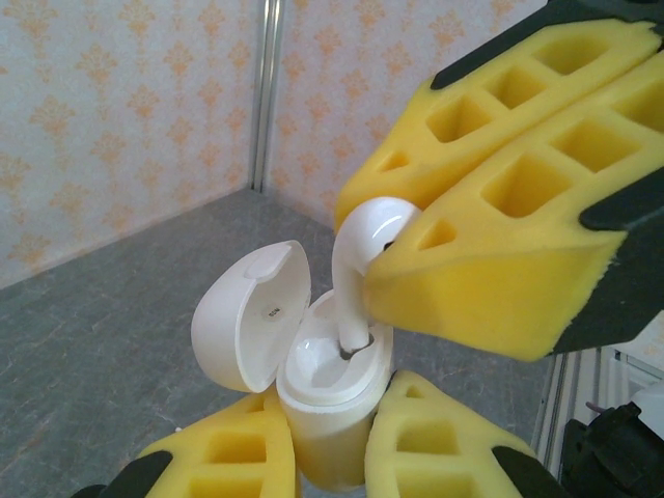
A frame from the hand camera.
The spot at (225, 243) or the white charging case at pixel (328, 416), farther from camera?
the spot at (225, 243)
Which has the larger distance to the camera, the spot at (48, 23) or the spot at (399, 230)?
the spot at (48, 23)
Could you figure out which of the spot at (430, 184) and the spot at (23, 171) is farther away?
The spot at (23, 171) is deeper.
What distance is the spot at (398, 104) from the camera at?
That's 0.735 m.
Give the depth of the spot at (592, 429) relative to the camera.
About 0.418 m from the camera.
